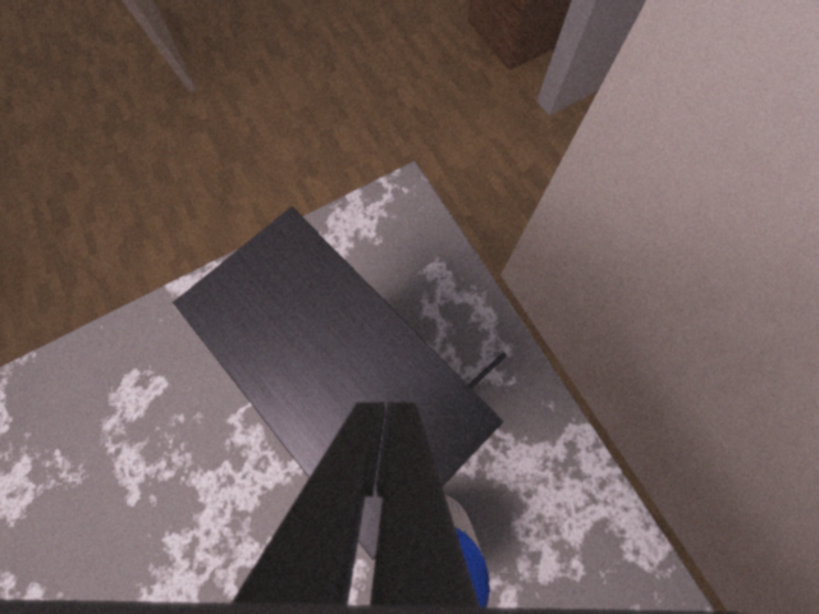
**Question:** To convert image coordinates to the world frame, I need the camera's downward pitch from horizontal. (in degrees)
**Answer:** 74°

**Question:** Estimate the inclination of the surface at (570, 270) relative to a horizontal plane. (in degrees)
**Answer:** 90°

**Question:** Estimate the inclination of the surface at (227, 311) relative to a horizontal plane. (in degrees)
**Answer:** 0°

